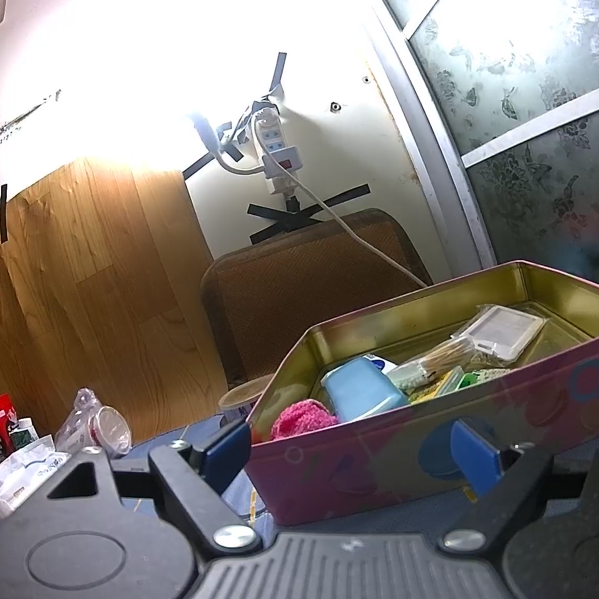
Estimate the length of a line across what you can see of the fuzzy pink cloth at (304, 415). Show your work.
Actual span ≈ 4.4 cm
Edges: (273, 424), (327, 410)
Apparent span = √((327 − 273)² + (424 − 410)²) = 56 px
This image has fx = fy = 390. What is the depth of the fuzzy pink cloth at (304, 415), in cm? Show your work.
Distance from the camera = focal length × actual span / apparent span = 390 × 4.4 / 56 = 30.6 cm
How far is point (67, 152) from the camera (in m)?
0.550
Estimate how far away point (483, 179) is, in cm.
59.3
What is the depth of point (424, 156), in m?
0.661
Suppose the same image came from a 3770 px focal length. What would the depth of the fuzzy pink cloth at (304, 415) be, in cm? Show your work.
Distance from the camera = focal length × actual span / apparent span = 3770 × 4.4 / 56 = 296.2 cm
